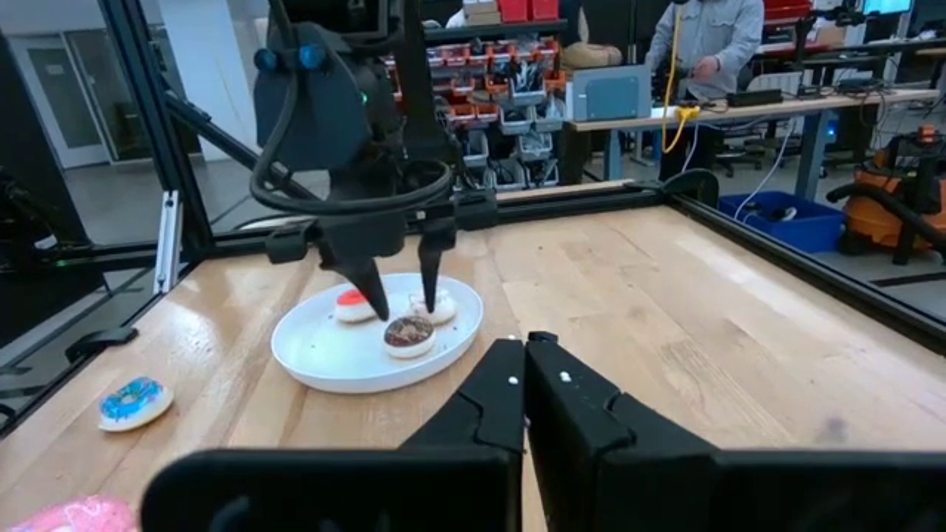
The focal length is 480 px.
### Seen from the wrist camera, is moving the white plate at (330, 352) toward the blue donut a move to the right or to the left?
left

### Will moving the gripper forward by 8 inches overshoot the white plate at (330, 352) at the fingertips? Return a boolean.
false

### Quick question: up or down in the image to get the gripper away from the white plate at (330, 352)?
up

